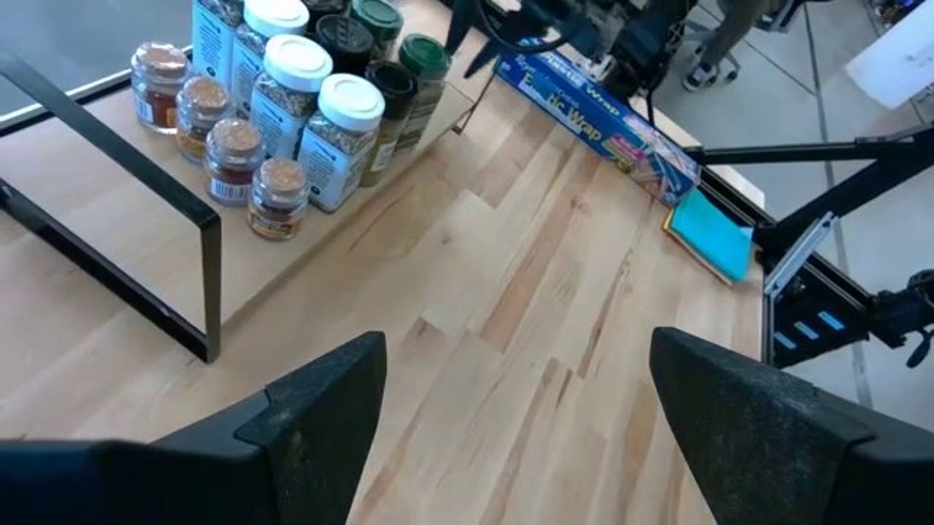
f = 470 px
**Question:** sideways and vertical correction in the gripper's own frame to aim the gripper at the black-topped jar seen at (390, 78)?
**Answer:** You'd move 7.3 cm left and 6.8 cm up.

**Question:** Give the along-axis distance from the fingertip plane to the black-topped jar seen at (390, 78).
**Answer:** The black-topped jar seen at (390, 78): 29.5 cm.

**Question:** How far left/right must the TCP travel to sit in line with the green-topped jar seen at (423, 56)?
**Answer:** Close to 5.0 cm left.

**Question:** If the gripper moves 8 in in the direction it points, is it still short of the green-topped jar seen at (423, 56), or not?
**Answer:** Yes

